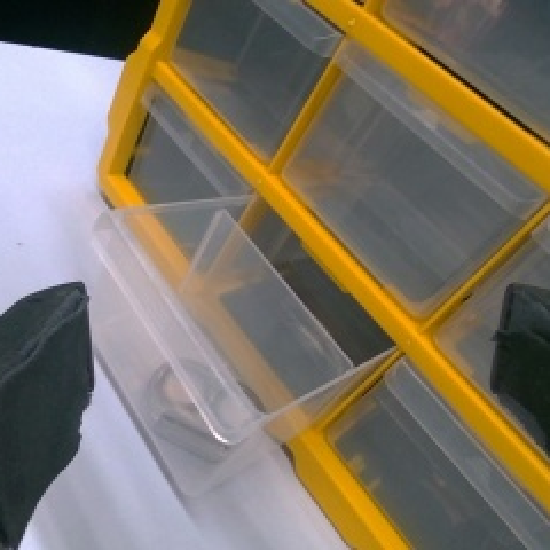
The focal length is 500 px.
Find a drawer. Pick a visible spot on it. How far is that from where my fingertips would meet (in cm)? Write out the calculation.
Where the fingertips would meet: at (288, 303), depth ≈ 11.2 cm
Drawer: at (409, 189), depth ≈ 23.5 cm
Ahead = object depth − fingertip depth = 23.5 − 11.2 = 12.3 cm
Right of the fingertips ≈ 6.7 cm
Down from the fingertips ≈ -4.7 cm
Total distance = √(ahead² + right² + down²) = √(12.3² + 6.7² + (-4.7)²) = 14.8 cm
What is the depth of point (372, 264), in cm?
25.4
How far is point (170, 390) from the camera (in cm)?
23.4
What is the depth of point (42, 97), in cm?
46.3
